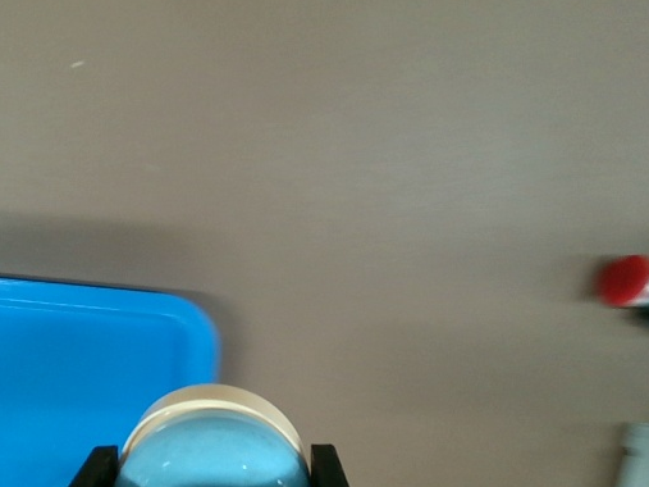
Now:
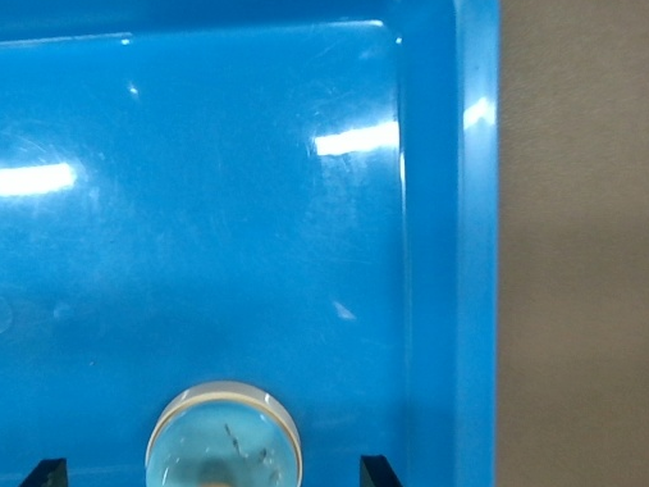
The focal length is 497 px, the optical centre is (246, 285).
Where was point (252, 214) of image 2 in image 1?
[96, 409]
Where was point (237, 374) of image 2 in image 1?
out of view
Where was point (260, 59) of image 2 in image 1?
[108, 331]
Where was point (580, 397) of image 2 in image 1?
out of view
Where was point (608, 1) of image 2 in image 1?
[298, 327]
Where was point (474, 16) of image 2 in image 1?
[206, 350]
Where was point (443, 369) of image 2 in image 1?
out of view
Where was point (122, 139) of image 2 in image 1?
[27, 360]
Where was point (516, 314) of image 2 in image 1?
hidden
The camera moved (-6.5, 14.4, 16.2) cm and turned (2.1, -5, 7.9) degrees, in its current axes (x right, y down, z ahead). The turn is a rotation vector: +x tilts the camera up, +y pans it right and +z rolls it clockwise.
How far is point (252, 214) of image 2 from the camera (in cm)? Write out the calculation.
Match in image 1: (96, 409)
Lens distortion: small
Without the rotation = (96, 409) rotated by (-2.1, 5, -7.9) degrees = (160, 442)
Parallax in y = 442 − 214 = 228 px
Pixels from centre = 442 − 285 = 157 px
Depth = (focal length × move down − pixels from centre × move ahead) / parallax = (497 × 14.4 − 157 × 16.2) / 228 = (7156.8 − 2543.4) / 228 = 4613.4 / 228 = 20.2 cm
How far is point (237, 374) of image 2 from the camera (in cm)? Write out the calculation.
Match in image 1: out of view, so can't triangulate
Depth by eye ≈ 21.0 cm
